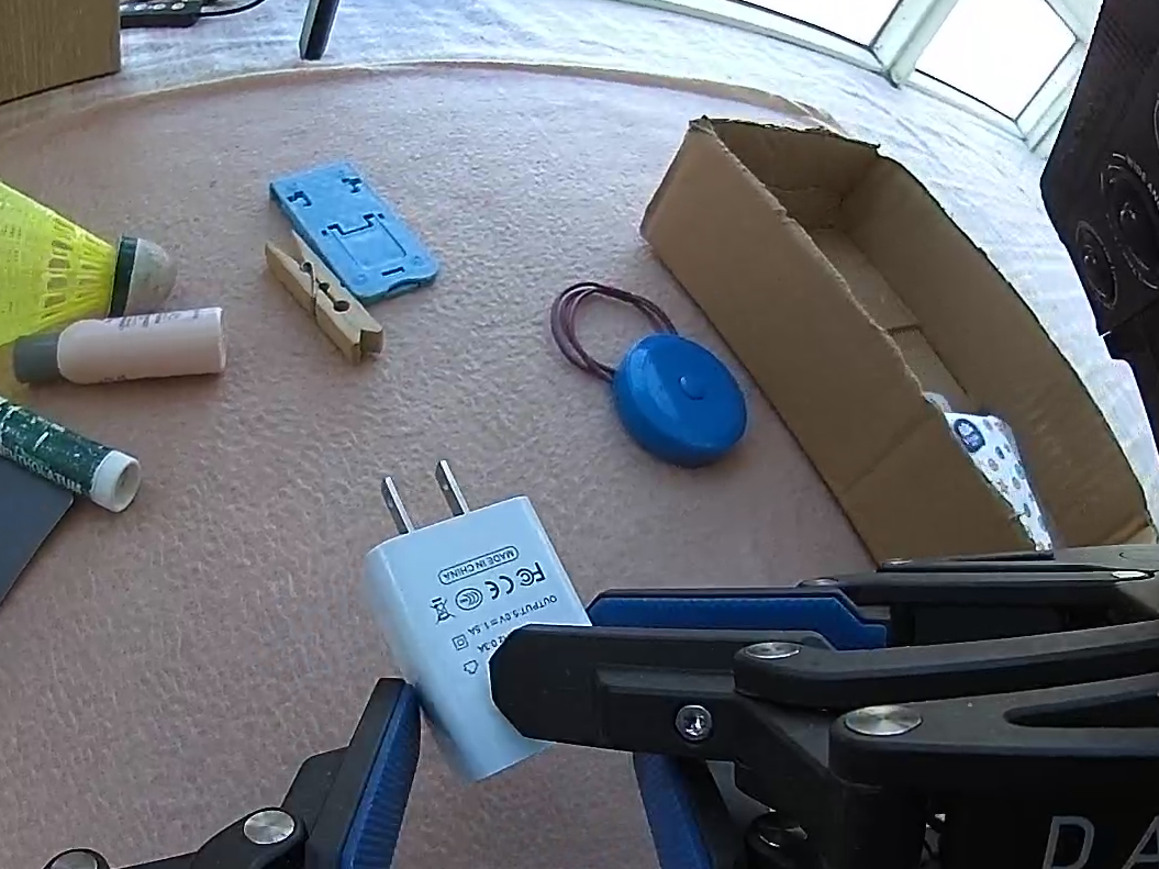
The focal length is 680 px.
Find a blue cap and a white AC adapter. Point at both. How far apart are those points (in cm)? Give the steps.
Blue cap: at (677, 398), depth ≈ 22.3 cm
White AC adapter: at (452, 586), depth ≈ 12.1 cm
Offset across the image ≈ 8.4 cm
Depth offset = 22.3 - 12.1 = 10.2 cm
Straight-line distance = √(offset across the image² + depth offset²) = √(8.4² + 10.2²) = 13.2 cm
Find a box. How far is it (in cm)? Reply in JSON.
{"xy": [836, 278], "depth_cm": 20.3}
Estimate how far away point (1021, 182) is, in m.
0.74
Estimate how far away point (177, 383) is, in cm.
18.9
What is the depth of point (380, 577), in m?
0.12
